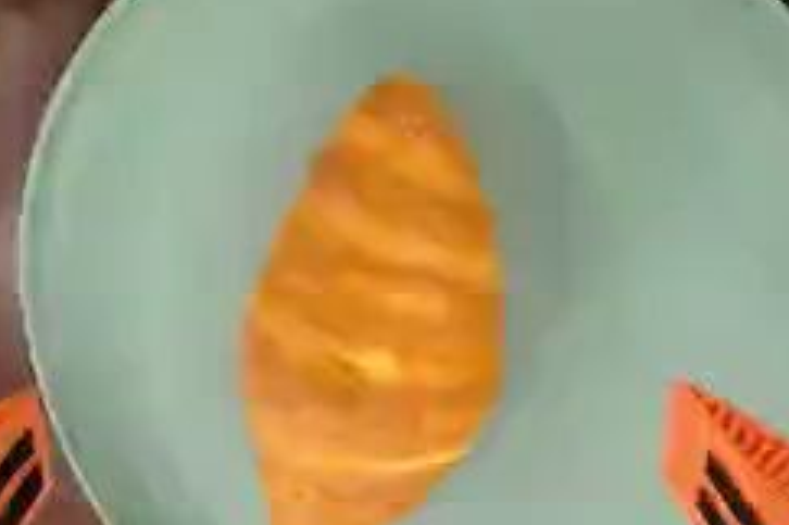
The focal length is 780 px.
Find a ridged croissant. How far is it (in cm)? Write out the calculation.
Pixel: (379, 330)
Edge pixels: (242, 324), (500, 324)
Span in pixels = 500 - 242 = 258 px
Physical span ~ 6.6 cm
Distance from the camera = focal length * physical span / span in pixels = 780 * 6.6 / 258 = 20.0 cm
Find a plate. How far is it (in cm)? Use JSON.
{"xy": [718, 194], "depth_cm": 18.5}
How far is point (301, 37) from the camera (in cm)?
20.9
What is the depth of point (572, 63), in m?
0.19
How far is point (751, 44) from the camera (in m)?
0.17
